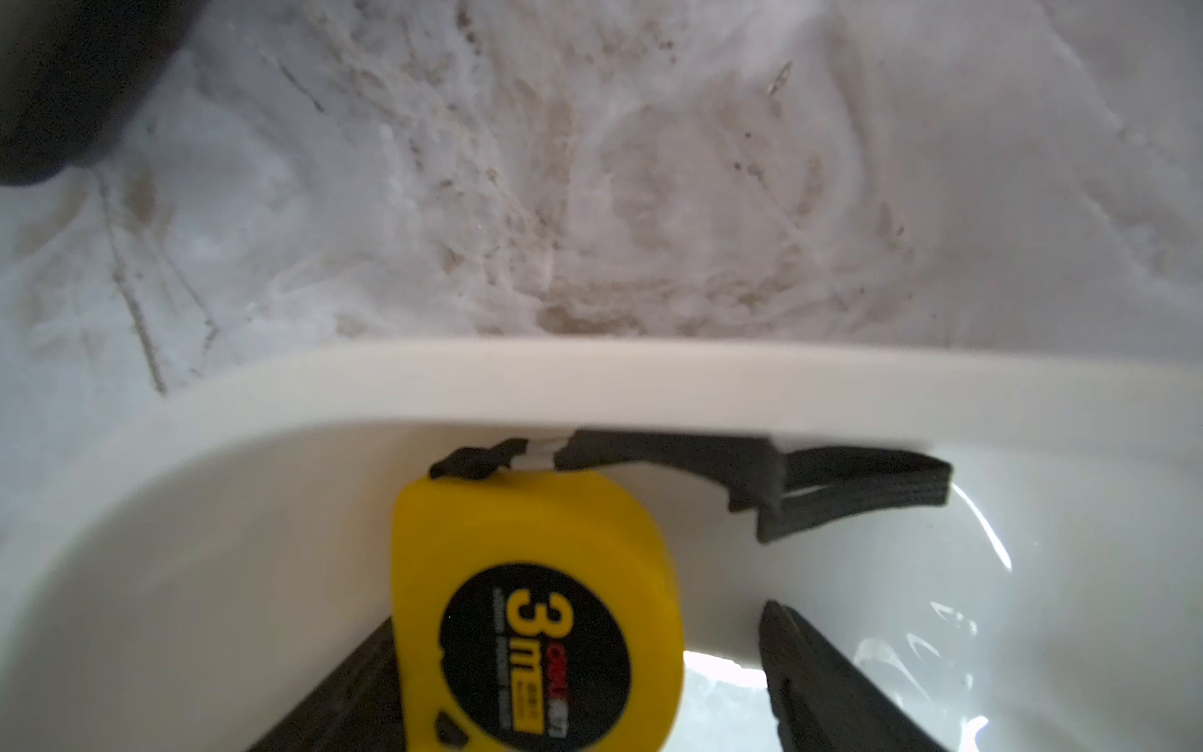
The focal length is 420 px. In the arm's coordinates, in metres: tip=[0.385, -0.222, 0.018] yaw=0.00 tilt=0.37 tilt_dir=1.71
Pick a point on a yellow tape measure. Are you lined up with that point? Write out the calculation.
Yellow tape measure: at (536, 609)
Going straight down, the gripper lands at: (595, 631)
Offset right in the image ≈ -0.008 m
Offset up in the image ≈ 0.020 m
Image right, in the arm's axes = (cos(yaw), sin(yaw)) = (cos(0.00), sin(0.00)) = (1.000, 0.000)
Image up, in the arm's axes = (-sin(yaw), cos(yaw)) = (0.000, 1.000)
Move = offset right × image right + offset up × image up = -0.008 × (1.000, 0.000) + 0.020 × (0.000, 1.000) = (-0.008, 0.020) m
Goal = tip + move = (0.385, -0.222) + (-0.008, 0.020) = (0.377, -0.202) m
Distance to move = √((-0.008)² + 0.020²) = 0.022 m
Lined up (within 0.02 m)? 0.022 ≥ 0.02, so no
